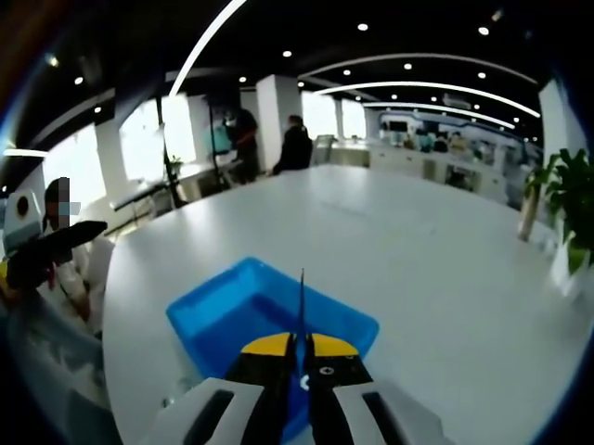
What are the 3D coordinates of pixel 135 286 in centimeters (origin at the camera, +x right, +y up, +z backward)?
(-30.2, -9.1, -26.5)

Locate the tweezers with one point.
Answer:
(301,301)

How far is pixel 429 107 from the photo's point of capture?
346.6 cm

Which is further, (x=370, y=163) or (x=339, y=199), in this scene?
(x=370, y=163)

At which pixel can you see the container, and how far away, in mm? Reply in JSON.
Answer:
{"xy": [232, 310], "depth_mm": 218}

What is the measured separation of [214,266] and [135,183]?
391.8 centimetres

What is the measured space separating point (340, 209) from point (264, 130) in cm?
380.7

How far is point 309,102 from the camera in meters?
3.927

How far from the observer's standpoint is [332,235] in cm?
37.5

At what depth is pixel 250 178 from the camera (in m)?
2.385

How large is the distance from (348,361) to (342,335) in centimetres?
9.7

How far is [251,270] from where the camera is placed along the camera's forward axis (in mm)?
230

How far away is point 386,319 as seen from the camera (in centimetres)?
19.5

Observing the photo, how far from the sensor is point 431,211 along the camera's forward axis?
0.440 meters

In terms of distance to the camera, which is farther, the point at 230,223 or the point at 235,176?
the point at 235,176

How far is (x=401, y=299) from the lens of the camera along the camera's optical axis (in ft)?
0.709

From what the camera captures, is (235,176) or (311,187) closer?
(311,187)

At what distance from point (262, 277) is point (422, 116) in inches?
222.62

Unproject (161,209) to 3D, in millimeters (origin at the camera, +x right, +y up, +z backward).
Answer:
(-1559, 320, -1823)
